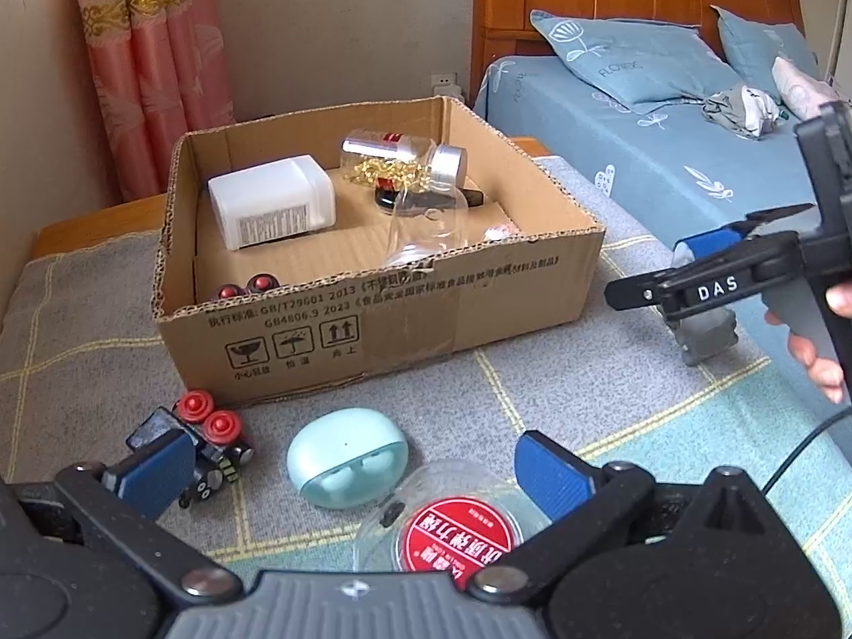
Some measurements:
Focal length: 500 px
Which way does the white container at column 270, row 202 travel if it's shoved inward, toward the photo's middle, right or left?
right

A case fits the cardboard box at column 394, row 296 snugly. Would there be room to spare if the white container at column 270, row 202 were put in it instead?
yes

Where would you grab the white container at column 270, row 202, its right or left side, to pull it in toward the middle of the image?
right

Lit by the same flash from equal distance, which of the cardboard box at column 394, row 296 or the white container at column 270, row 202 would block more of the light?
the cardboard box

